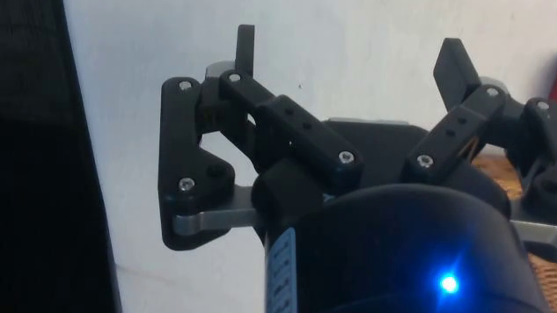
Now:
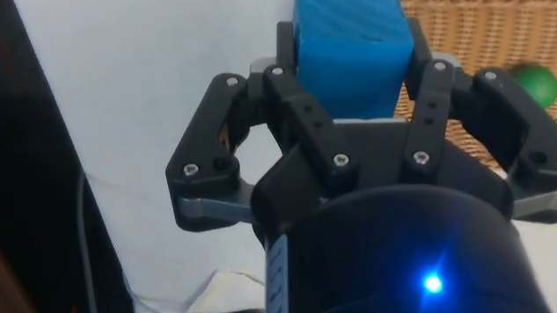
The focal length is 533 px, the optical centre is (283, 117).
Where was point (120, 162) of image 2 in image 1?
[157, 270]
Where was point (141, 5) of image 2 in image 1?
[222, 144]
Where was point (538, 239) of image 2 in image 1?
out of view
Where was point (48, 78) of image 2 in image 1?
[104, 195]
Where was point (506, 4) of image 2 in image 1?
out of view
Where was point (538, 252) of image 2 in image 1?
out of view
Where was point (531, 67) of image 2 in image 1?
out of view
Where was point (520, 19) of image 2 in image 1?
out of view
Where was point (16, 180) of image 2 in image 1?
out of view
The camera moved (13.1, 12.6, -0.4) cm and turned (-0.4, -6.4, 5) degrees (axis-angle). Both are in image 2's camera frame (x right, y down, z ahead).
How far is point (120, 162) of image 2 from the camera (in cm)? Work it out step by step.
In image 1: (157, 270)
Lens distortion: small
With the camera's turn undone = (157, 270) rotated by (0.4, 6.4, -5) degrees = (232, 271)
Shift in x = 232 - 120 = 112 px
Pixels from centre = 232 - 283 = -51 px
Depth = (focal length · move right - pixels from centre · move ahead) / shift = (533 · 13.1 - (-51) · (-0.4)) / 112 = (6982.3 - 20.4) / 112 = 6961.9 / 112 = 62.2 cm
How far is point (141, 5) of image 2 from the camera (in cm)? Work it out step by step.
In image 1: (222, 144)
Lens distortion: small
With the camera's turn undone = (222, 144) rotated by (0.4, 6.4, -5) degrees = (284, 143)
Shift in x = 284 - 141 = 143 px
Pixels from centre = 284 - 283 = 1 px
Depth = (focal length · move right - pixels from centre · move ahead) / shift = (533 · 13.1 - 1 · (-0.4)) / 143 = (6982.3 - (-0.4)) / 143 = 6982.7 / 143 = 48.8 cm
